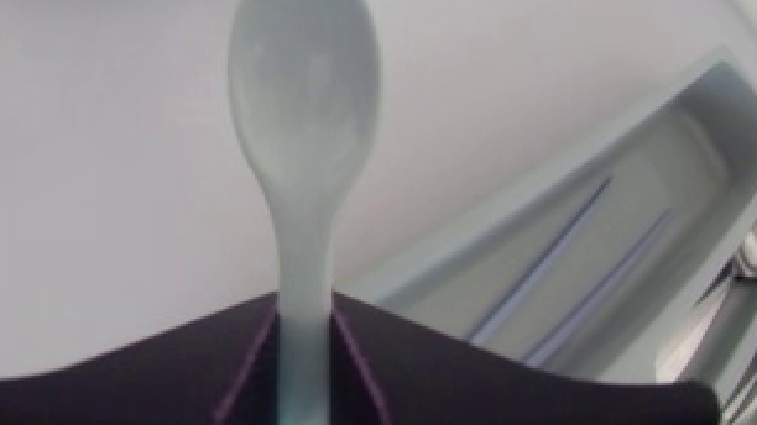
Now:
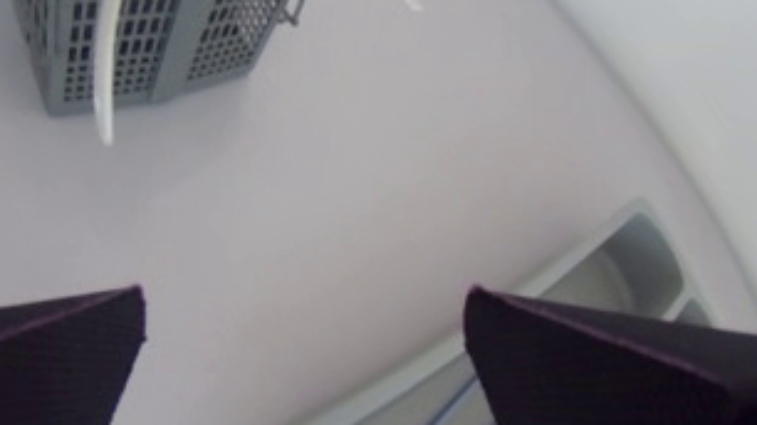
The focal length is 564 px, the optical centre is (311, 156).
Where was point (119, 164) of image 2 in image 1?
[108, 18]
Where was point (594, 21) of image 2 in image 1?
out of view
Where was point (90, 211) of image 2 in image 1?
[73, 68]
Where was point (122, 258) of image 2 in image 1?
[108, 114]
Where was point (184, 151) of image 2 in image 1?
[183, 1]
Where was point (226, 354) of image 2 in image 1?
[232, 216]
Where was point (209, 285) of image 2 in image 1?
[211, 137]
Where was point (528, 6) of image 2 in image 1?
out of view
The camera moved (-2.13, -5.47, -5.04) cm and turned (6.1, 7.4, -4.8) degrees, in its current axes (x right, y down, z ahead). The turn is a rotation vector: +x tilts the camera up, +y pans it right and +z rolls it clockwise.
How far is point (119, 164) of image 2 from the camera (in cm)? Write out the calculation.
Match in image 1: (108, 18)
Lens distortion: too large to triangulate
Estimated depth ≈ 30.3 cm
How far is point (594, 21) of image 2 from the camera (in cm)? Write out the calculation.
Match in image 1: out of view, so can't triangulate
Estimated depth ≈ 64.1 cm
